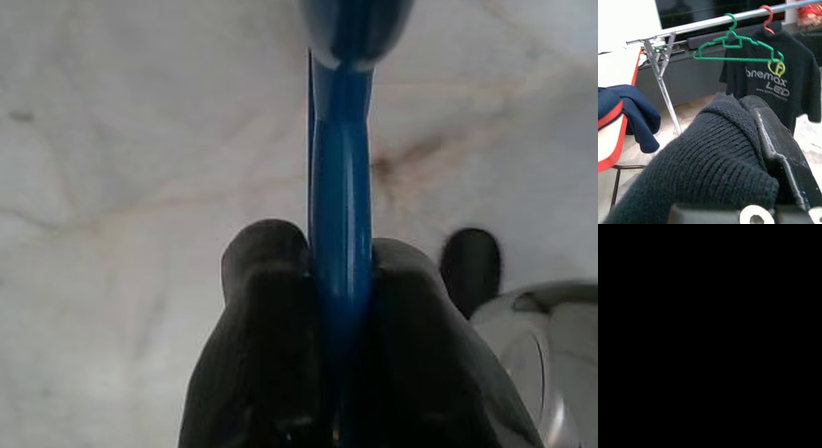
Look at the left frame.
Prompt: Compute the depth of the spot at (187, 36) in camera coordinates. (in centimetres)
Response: 65.1 cm

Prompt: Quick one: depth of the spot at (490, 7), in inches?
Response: 24.3 in

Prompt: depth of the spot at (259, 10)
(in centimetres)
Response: 64.0 cm

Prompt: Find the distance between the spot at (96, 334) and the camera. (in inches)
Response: 28.1 in

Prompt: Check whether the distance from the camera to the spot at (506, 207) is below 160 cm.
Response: yep

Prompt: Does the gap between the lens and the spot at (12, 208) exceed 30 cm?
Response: yep

